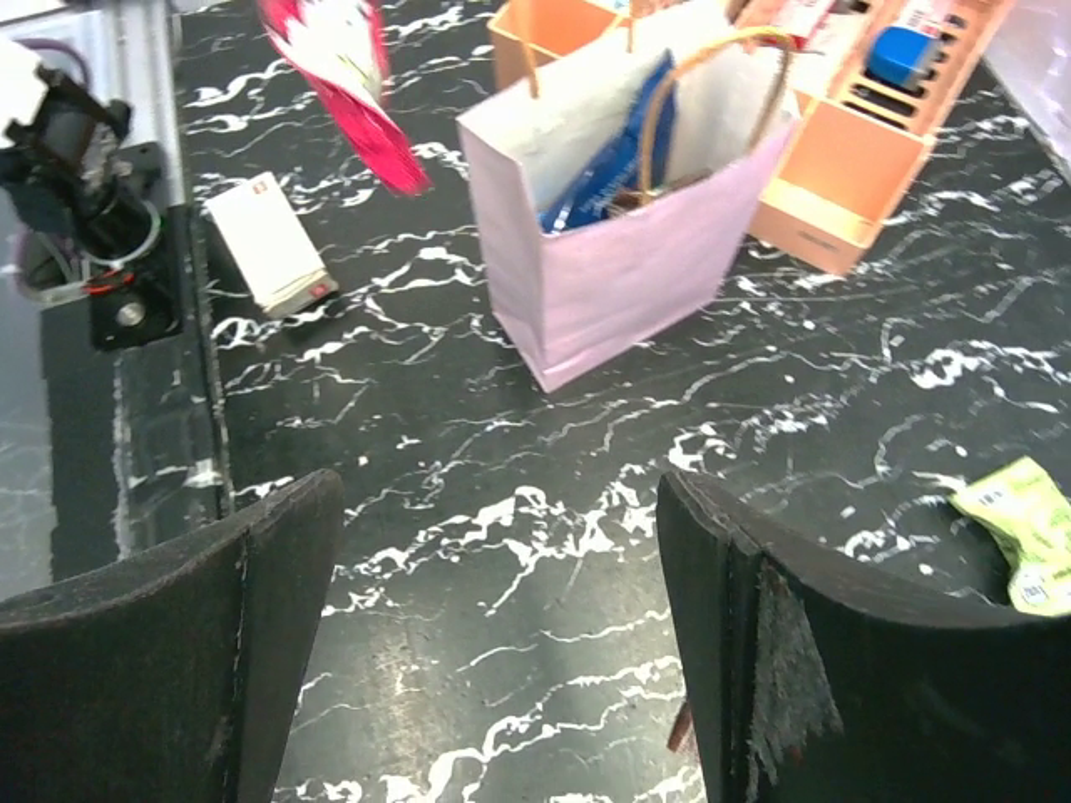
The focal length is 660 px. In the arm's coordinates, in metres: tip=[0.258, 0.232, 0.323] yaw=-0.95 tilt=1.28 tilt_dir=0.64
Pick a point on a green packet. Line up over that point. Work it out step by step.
Green packet: at (1021, 506)
Where the gripper would land: (540, 616)
Offset right in the image: about 0.316 m
Offset up in the image: about 0.063 m
Image right, in the arm's axes = (cos(yaw), sin(yaw)) = (cos(-0.95), sin(-0.95)) = (0.582, -0.813)
Image up, in the arm's axes = (-sin(yaw), cos(yaw)) = (0.813, 0.582)
Move = offset right * image right + offset up * image up = 0.316 * (0.582, -0.813) + 0.063 * (0.813, 0.582) = (0.235, -0.220) m
New position = tip + move = (0.258, 0.232) + (0.235, -0.220) = (0.493, 0.012) m
Length of the move = sqrt(0.235^2 + (-0.220)^2) = 0.322 m
Already lined up (within 0.02 m)? 0.322 >= 0.02, so no
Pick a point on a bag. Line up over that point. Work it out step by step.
Bag: at (581, 293)
Where the gripper would land: (540, 616)
Offset right in the image: about 0.028 m
Offset up in the image: about 0.154 m
Image right, in the arm's axes = (cos(yaw), sin(yaw)) = (cos(-0.95), sin(-0.95)) = (0.582, -0.813)
Image up, in the arm's axes = (-sin(yaw), cos(yaw)) = (0.813, 0.582)
Move = offset right * image right + offset up * image up = 0.028 * (0.582, -0.813) + 0.154 * (0.813, 0.582) = (0.141, 0.067) m
New position = tip + move = (0.258, 0.232) + (0.141, 0.067) = (0.399, 0.299) m
Length of the move = sqrt(0.141^2 + 0.067^2) = 0.156 m
Already lined up (within 0.02 m)? 0.156 >= 0.02, so no
